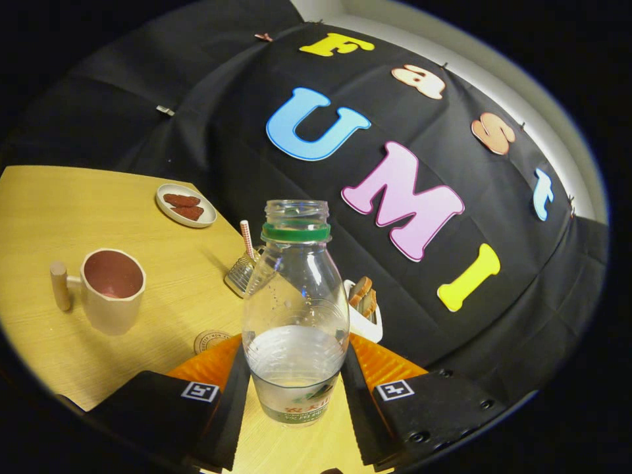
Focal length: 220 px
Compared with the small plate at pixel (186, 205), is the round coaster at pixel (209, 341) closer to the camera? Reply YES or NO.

YES.

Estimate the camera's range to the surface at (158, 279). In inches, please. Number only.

11.7

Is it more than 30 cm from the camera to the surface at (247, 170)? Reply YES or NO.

YES.

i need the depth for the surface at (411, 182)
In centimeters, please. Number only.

61.7

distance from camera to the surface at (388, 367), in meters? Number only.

0.085

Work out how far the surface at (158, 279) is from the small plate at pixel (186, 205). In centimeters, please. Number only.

33.4

